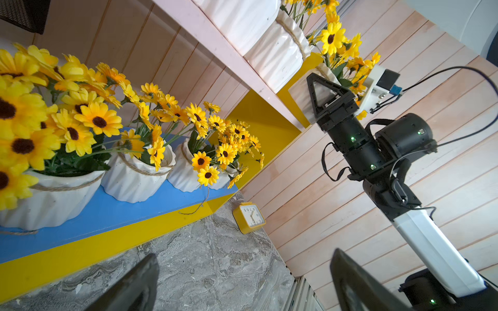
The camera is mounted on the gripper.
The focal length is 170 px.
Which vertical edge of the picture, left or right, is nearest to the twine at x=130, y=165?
Left.
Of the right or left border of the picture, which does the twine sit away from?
Right.
